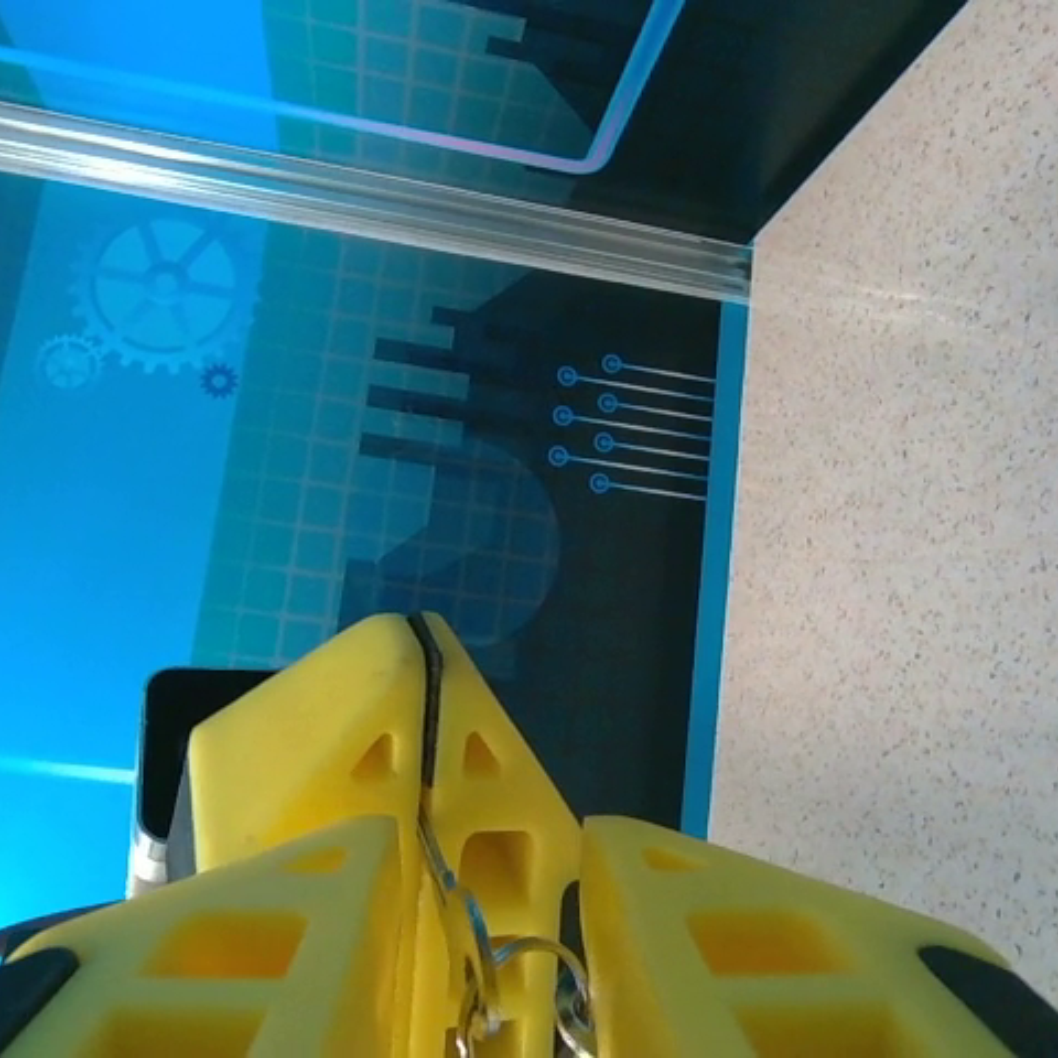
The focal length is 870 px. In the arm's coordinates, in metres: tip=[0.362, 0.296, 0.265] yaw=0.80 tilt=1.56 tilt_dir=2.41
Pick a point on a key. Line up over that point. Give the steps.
Key: pixel (477, 948)
Spot straight below the gripper: right of the image
Gap right in the image ≈ -0.015 m
Gap up in the image ≈ 0.000 m
Image right, in the arm's axes = (cos(yaw), sin(yaw)) = (cos(0.80), sin(0.80)) = (0.697, 0.717)
Image up, in the arm's axes = (-sin(yaw), cos(yaw)) = (-0.717, 0.697)
Move = gap right × image right + gap up × image up = -0.015 × (0.697, 0.717) + 0.000 × (-0.717, 0.697) = (-0.010, -0.011) m
Target = tip + move = (0.362, 0.296) + (-0.010, -0.011) = (0.352, 0.285) m
Length of the move = √((-0.010)² + (-0.011)²) = 0.015 m
Lined up already (within 0.02 m)? 0.015 < 0.02, so yes
